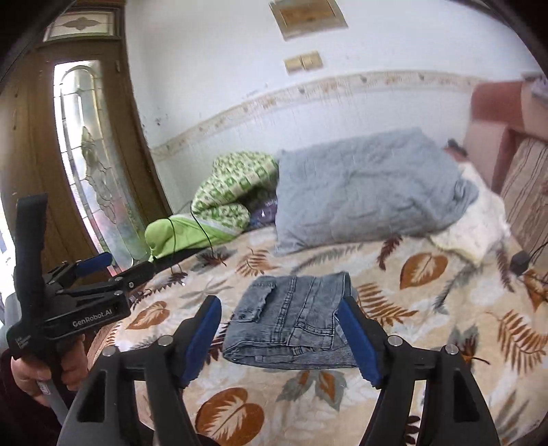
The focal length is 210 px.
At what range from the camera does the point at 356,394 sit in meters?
0.23

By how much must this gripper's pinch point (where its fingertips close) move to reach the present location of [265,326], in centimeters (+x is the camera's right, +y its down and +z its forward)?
(-2.2, 10.2, 19.5)

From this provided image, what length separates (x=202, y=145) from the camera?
109.1 cm

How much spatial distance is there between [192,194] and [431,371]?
1.43 meters

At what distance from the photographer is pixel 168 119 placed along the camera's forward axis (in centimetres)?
105.2

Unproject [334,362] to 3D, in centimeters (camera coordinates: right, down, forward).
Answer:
(8.6, 18.3, 27.6)

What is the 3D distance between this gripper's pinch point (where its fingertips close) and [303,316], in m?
0.26

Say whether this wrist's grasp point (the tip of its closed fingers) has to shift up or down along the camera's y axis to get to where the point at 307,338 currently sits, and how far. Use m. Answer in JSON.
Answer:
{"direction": "down", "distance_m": 0.115}

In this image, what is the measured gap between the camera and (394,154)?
553mm

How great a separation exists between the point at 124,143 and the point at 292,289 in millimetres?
1295

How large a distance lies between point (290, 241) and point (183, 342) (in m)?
0.58

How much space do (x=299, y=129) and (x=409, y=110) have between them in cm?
55.0

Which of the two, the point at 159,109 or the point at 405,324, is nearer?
the point at 405,324

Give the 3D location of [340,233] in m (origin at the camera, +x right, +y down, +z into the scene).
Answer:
(0.177, -0.024, 0.585)

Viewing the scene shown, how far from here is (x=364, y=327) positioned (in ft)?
0.28

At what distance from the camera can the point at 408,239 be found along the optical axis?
0.53m

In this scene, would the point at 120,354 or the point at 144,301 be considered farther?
the point at 144,301

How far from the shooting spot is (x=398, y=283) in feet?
1.36

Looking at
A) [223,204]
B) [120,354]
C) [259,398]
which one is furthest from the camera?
[223,204]

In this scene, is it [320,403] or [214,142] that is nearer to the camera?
[320,403]

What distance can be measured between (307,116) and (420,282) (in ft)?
2.78

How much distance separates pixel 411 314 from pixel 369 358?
350 millimetres

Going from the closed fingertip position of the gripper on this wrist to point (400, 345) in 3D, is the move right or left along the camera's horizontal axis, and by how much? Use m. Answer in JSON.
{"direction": "right", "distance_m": 0.050}

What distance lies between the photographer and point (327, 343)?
29.3cm

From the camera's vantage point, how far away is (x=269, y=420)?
23.5 centimetres

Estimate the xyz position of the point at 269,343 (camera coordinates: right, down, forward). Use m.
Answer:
(-0.014, 0.162, 0.307)

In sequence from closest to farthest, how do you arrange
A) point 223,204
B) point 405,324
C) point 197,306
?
point 405,324 → point 197,306 → point 223,204
